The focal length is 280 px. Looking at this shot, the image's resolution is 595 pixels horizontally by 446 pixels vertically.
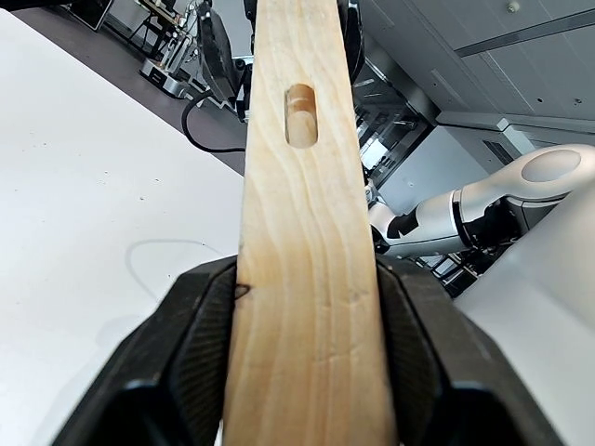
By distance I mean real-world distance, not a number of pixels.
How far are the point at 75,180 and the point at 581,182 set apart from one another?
1.649ft

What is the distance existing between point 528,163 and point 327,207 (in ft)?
1.011

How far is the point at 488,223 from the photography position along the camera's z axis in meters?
0.308

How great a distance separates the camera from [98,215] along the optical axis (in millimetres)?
292

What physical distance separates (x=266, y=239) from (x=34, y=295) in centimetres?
21.6

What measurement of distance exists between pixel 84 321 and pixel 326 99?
0.745 feet

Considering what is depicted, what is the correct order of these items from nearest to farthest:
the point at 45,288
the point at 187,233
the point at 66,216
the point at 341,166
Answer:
1. the point at 341,166
2. the point at 45,288
3. the point at 66,216
4. the point at 187,233

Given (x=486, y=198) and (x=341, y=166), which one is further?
(x=486, y=198)

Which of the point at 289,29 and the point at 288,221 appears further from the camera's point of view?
the point at 289,29

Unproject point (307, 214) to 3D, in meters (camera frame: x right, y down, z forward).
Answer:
(0.001, -0.009, 0.085)

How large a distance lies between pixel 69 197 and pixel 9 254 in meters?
0.096

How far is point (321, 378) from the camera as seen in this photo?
0.067 meters

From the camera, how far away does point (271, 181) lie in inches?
3.51

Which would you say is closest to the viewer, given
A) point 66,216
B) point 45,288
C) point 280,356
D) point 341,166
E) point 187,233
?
point 280,356

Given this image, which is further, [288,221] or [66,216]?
[66,216]

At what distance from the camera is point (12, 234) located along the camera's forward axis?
219mm

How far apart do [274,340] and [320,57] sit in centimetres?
10.5

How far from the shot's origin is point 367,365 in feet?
0.225

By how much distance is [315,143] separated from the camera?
0.314 ft

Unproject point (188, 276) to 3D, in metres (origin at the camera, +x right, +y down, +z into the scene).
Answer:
(-0.030, 0.009, 0.072)

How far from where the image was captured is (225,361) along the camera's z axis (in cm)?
7.2

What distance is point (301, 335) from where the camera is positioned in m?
0.071

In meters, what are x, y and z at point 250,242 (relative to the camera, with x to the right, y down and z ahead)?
(-0.015, 0.000, 0.081)
